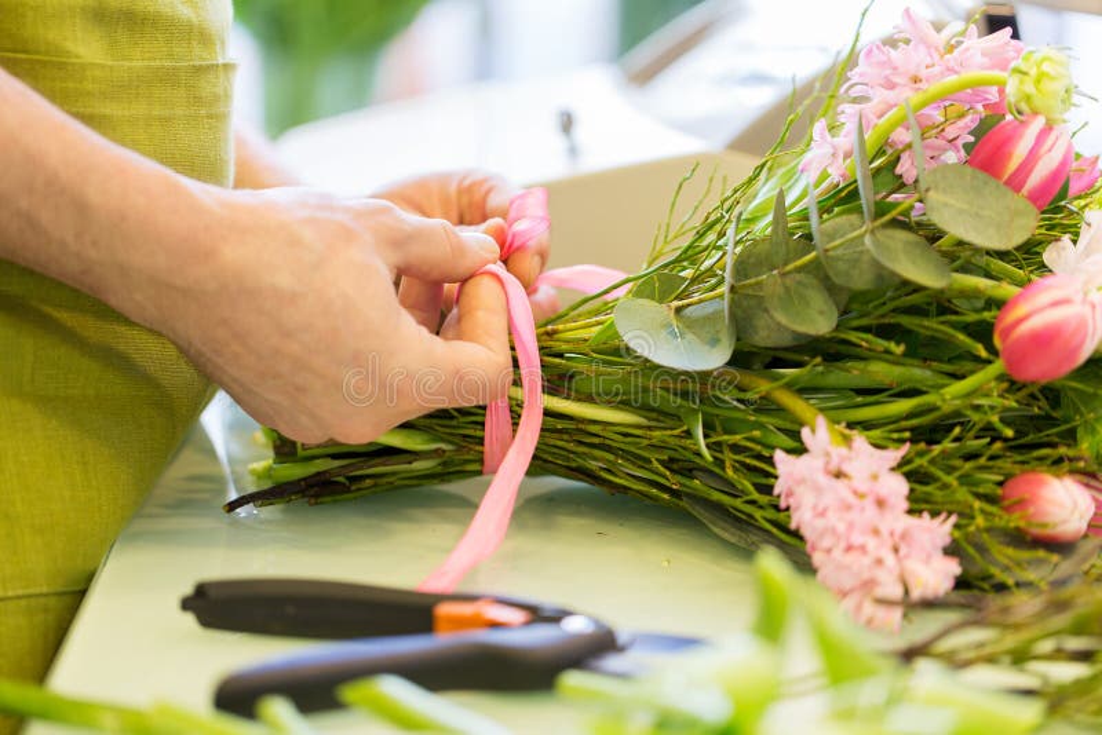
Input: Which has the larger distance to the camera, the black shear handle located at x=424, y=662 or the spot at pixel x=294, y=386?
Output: the spot at pixel x=294, y=386
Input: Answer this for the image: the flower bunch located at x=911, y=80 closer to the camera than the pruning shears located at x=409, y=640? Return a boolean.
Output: false
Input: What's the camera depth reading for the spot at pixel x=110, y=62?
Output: about 69 cm
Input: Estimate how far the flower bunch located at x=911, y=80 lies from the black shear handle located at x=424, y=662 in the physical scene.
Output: about 29 cm
